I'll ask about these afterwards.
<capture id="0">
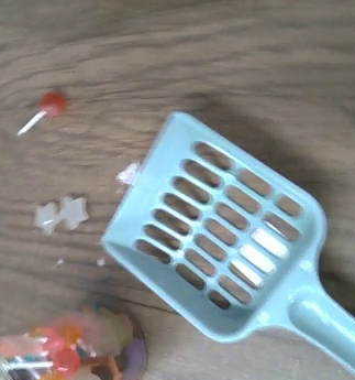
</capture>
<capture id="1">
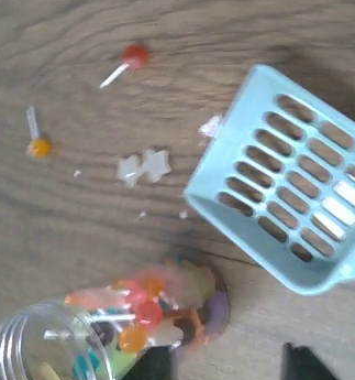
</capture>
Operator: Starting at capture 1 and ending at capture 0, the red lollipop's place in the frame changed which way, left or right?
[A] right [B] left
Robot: B
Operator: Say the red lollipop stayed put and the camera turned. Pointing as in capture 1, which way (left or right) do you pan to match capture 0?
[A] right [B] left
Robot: A
